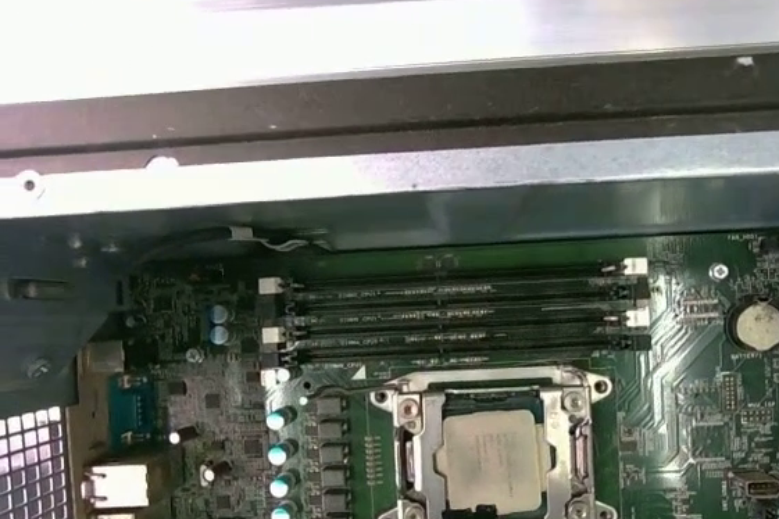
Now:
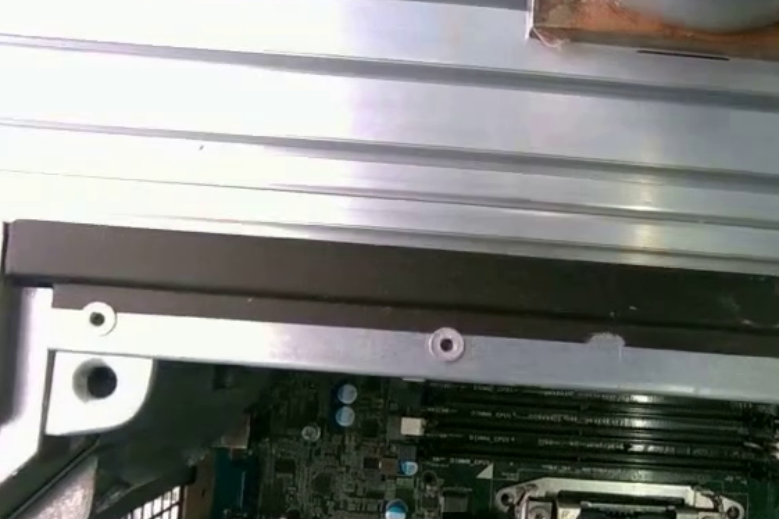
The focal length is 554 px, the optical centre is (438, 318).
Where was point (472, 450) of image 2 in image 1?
[344, 354]
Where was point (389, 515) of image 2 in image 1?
[269, 420]
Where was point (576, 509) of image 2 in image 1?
[442, 397]
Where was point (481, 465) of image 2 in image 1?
[354, 368]
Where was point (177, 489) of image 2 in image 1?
[55, 409]
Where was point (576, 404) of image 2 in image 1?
[436, 299]
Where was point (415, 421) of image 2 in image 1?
[275, 329]
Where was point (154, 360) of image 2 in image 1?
out of view
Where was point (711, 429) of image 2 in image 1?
[571, 308]
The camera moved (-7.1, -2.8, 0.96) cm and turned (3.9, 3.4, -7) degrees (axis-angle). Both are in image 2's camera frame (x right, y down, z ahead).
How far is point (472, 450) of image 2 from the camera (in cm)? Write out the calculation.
In image 1: (344, 354)
Lens distortion: small
Corrected for the turn = (344, 354) rotated by (-3.9, -3.4, 7) degrees = (303, 379)
Disparity in x = 303 − 472 = -169 px
Pixels from centre = 303 − 438 = -135 px
Depth = (focal length × move right − pixels from centre × move ahead) / disparity = (554 × (-7.1) − (-135) × 0.96) / (-169) = (-3933.4 − (-129.6)) / (-169) = -3803.8 / (-169) = 22.5 cm
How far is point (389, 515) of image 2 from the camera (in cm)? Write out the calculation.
In image 1: (269, 420)
Lens distortion: small
Corrected for the turn = (269, 420) rotated by (-3.9, -3.4, 7) degrees = (216, 438)
Disparity in x = 216 − 389 = -173 px
Pixels from centre = 216 − 438 = -222 px
Depth = (focal length × move right − pixels from centre × move ahead) / disparity = (554 × (-7.1) − (-222) × 0.96) / (-173) = (-3933.4 − (-213.12)) / (-173) = -3720.28 / (-173) = 21.5 cm
